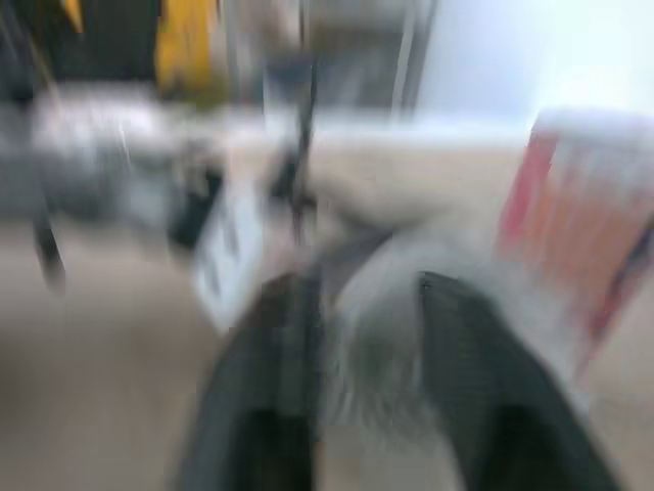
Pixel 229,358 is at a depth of 66 millimetres.
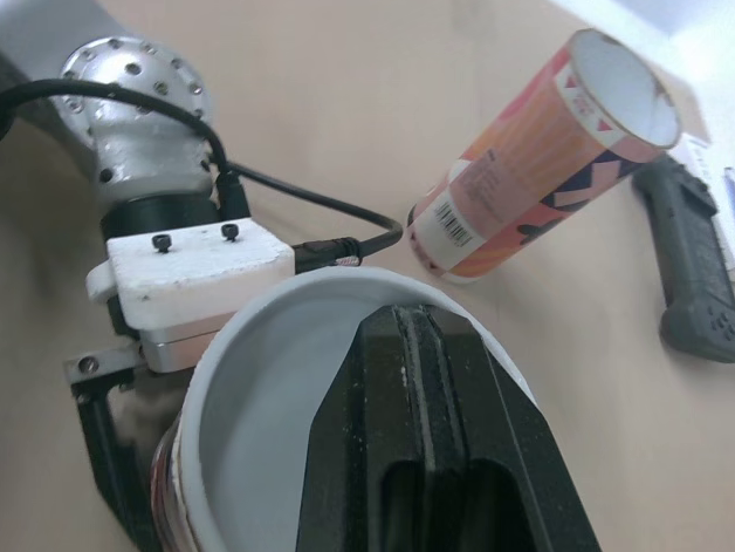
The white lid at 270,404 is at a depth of 95 millimetres.
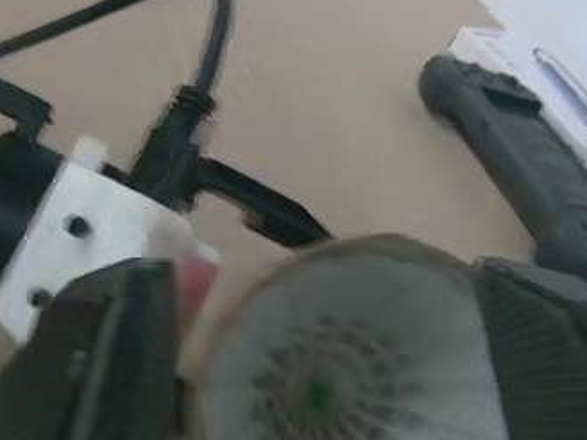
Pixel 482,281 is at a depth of 102 millimetres.
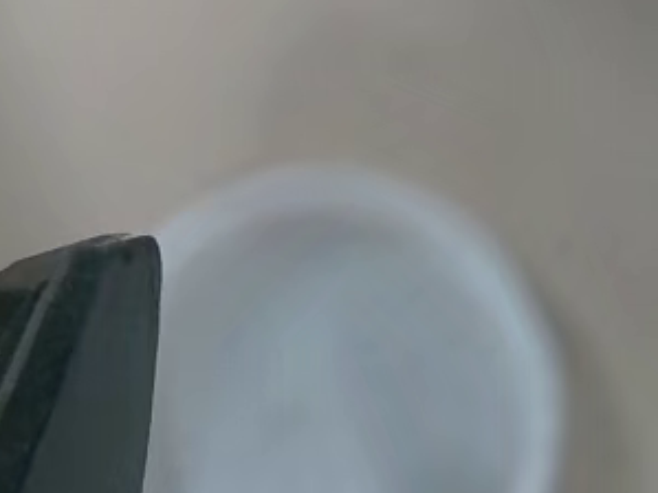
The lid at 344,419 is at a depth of 131 millimetres.
